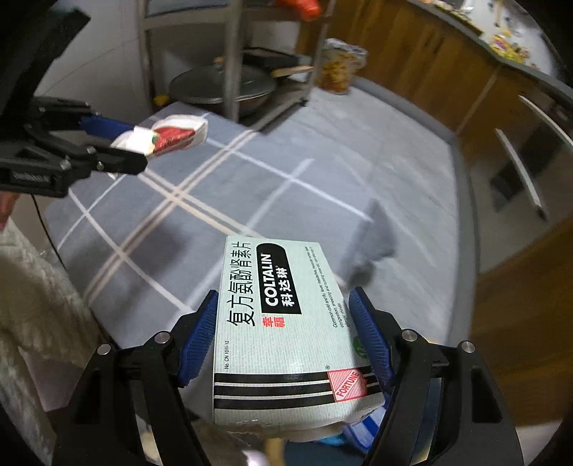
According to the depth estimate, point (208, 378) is 189 mm from the camera.
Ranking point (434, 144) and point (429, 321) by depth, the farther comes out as point (434, 144).
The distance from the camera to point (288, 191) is 327 mm.
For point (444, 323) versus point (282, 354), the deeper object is point (444, 323).
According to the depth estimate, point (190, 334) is 73 mm from the camera.
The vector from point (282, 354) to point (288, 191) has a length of 273 mm.
